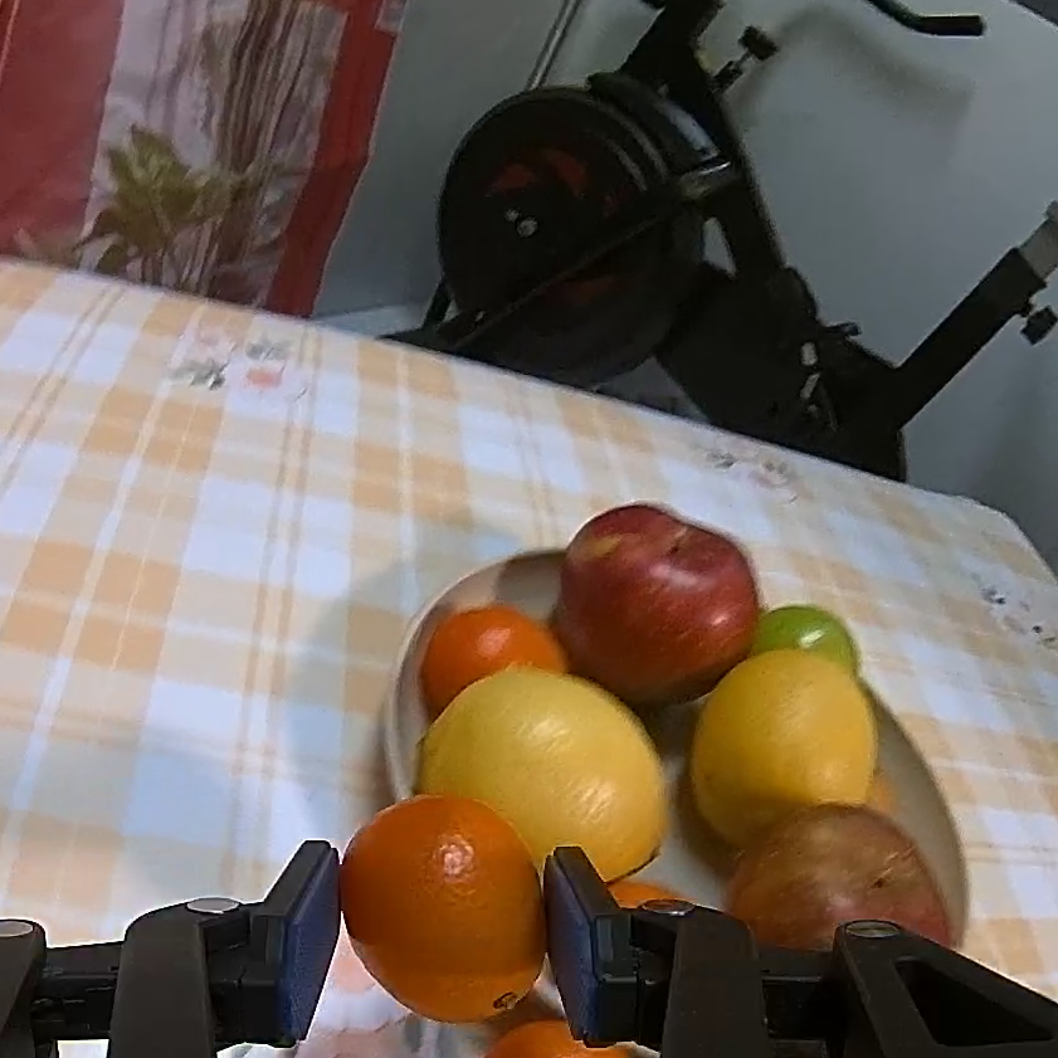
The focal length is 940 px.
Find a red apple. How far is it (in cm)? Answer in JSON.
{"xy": [661, 605], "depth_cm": 26.9}
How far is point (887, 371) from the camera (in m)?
1.062
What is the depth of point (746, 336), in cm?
118.5
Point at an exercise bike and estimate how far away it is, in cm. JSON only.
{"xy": [578, 196], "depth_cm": 125.3}
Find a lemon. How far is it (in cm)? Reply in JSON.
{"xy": [542, 747], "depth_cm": 21.5}
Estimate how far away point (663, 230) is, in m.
1.193
